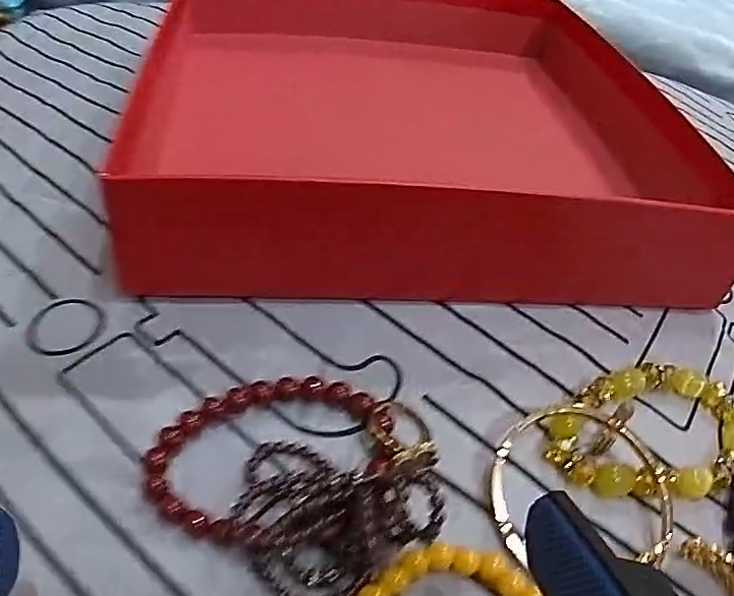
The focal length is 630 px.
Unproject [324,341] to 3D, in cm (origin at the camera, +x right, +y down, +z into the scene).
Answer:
(-1.4, 1.4, 20.0)

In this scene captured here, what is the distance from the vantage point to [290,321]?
0.204 meters

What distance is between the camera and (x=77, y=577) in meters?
0.133

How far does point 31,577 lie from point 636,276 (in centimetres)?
22.0

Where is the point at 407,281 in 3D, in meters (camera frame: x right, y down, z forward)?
(0.014, -0.006, 0.209)

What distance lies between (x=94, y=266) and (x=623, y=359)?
0.637ft

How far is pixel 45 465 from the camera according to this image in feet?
0.501

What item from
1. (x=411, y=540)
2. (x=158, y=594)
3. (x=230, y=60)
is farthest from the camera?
(x=230, y=60)

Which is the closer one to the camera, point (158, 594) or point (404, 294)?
point (158, 594)

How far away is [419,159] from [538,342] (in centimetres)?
11.1

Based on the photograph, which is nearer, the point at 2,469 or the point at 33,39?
the point at 2,469

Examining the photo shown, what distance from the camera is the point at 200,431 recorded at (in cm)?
17.0

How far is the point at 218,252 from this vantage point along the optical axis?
0.623 feet

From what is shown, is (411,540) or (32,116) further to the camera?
(32,116)

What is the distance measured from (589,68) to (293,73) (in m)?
0.173

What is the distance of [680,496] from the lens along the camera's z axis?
178mm

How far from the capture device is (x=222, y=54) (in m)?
0.340

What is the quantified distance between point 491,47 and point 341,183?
27.0 cm

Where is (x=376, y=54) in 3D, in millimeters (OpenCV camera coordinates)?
(9, -149, 364)

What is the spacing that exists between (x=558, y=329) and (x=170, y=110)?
0.670 feet

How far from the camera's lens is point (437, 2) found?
0.367m

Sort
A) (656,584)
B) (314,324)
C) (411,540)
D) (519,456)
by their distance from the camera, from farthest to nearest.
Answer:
1. (314,324)
2. (519,456)
3. (411,540)
4. (656,584)

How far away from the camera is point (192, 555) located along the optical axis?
0.144 metres
